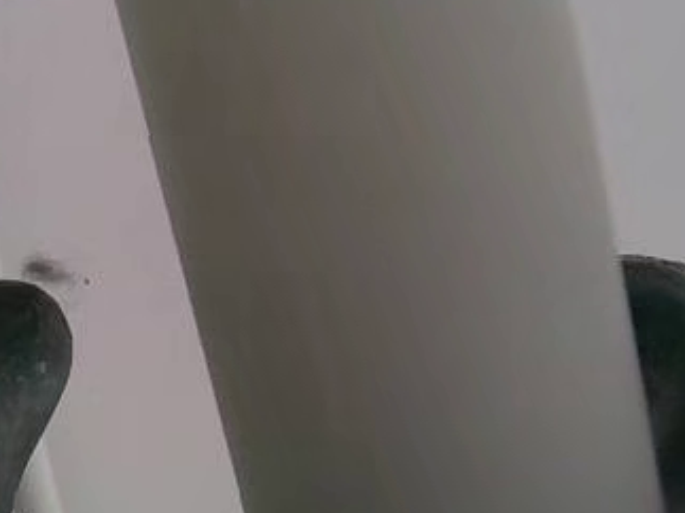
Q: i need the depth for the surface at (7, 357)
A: 7.9 cm, roughly.
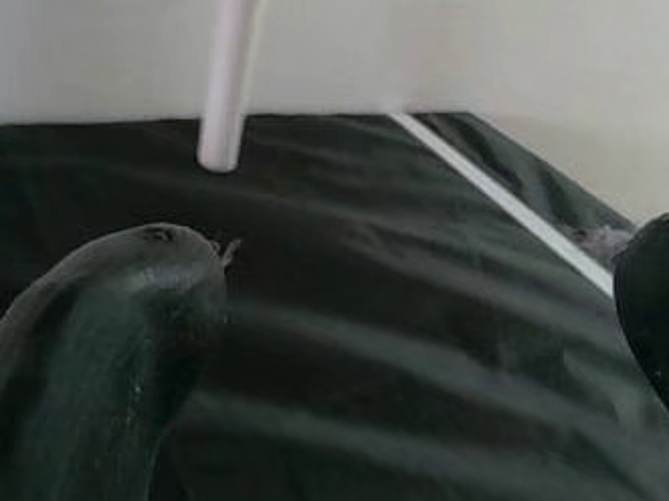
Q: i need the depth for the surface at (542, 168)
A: 76.0 cm, roughly.
